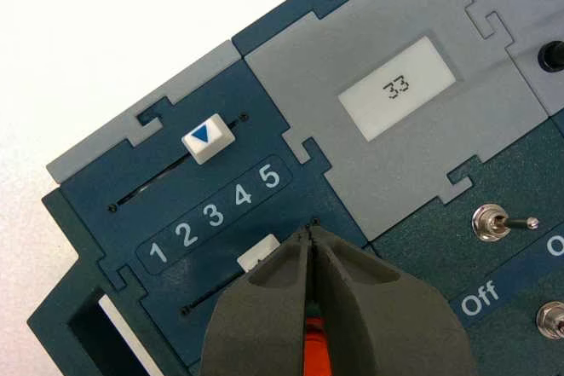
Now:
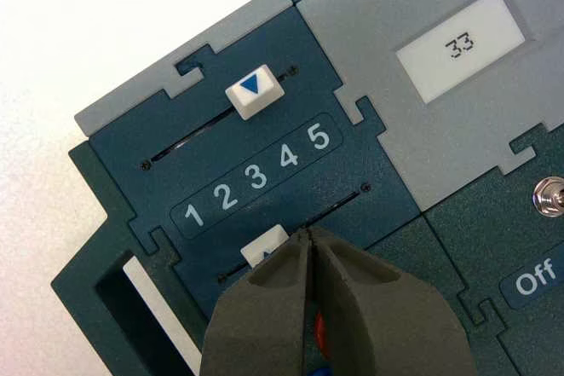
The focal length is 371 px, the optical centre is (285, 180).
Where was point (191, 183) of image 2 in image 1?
[154, 223]
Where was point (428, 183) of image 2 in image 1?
[374, 215]
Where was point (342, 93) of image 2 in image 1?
[290, 135]
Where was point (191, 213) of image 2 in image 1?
[155, 251]
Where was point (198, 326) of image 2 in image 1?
[165, 353]
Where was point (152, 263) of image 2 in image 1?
[120, 299]
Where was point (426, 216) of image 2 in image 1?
[373, 246]
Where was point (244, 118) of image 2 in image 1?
[199, 163]
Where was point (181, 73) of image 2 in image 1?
[143, 124]
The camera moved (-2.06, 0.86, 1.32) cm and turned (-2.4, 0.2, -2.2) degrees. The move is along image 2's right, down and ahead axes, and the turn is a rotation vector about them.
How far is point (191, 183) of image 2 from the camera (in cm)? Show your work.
Match in image 1: (154, 223)
Lens distortion: small
Without the rotation = (154, 223) rotated by (2.4, -0.2, 2.2) degrees = (152, 202)
Parallax in x = 152 - 191 = -39 px
Pixels from centre = 152 - 285 = -133 px
Depth = (focal length * move right - pixels from centre * move ahead) / parallax = (371 * (-2.06) - (-133) * 1.32) / (-39) = (-764.26 - (-175.56)) / (-39) = -588.7 / (-39) = 15.1 cm
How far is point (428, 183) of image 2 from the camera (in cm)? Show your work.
Match in image 1: (374, 215)
Lens distortion: small
Without the rotation = (374, 215) rotated by (2.4, -0.2, 2.2) degrees = (371, 203)
Parallax in x = 371 - 428 = -57 px
Pixels from centre = 371 - 285 = 86 px
Depth = (focal length * move right - pixels from centre * move ahead) / parallax = (371 * (-2.06) - 86 * 1.32) / (-57) = (-764.26 - 113.52) / (-57) = -877.78 / (-57) = 15.4 cm
